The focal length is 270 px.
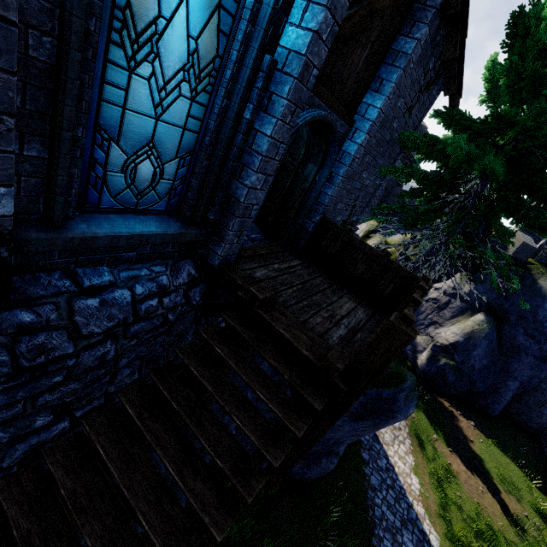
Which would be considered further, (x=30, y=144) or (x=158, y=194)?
(x=158, y=194)

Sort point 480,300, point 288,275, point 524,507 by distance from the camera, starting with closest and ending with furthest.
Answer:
point 288,275 < point 524,507 < point 480,300

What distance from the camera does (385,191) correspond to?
35719 millimetres

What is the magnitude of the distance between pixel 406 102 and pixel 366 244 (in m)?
4.49

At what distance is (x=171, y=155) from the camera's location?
3314mm

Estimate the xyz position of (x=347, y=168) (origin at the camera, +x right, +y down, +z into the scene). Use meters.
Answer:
(1.67, -2.36, 6.16)

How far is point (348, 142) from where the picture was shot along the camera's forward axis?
19.7 ft

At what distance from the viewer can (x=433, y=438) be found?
50.7ft

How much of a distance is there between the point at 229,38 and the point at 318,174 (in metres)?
3.59

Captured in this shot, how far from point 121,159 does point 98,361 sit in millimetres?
2453

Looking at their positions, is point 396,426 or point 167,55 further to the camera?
point 396,426

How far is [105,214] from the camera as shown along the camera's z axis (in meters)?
3.14

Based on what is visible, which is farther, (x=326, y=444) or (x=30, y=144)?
(x=326, y=444)

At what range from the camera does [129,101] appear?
264cm

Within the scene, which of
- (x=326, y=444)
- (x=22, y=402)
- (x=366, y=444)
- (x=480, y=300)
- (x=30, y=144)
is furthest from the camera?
(x=480, y=300)

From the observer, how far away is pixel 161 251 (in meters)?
4.06

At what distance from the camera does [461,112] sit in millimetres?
7785

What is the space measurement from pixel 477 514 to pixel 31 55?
20217 mm

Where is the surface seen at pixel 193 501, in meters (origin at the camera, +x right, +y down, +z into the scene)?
(-0.77, 2.19, 2.63)

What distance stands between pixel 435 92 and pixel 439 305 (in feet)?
59.1

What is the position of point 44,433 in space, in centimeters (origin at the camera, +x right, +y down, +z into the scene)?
(-274, 192, 328)

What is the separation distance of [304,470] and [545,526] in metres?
14.7

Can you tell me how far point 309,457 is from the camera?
8734mm
